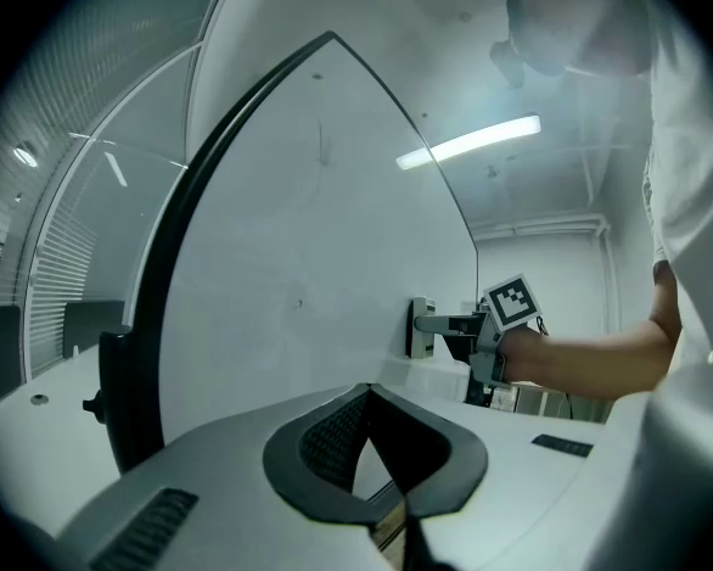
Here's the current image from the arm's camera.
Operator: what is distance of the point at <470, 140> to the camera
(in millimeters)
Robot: roughly 1254 mm
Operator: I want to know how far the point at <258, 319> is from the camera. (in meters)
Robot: roughly 0.14 m
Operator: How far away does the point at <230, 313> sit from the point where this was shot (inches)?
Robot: roughly 5 in
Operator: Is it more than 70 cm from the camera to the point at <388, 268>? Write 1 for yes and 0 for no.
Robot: 0
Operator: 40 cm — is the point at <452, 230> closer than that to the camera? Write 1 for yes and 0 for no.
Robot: 0
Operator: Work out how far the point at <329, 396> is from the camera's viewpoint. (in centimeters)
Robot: roughly 9 cm
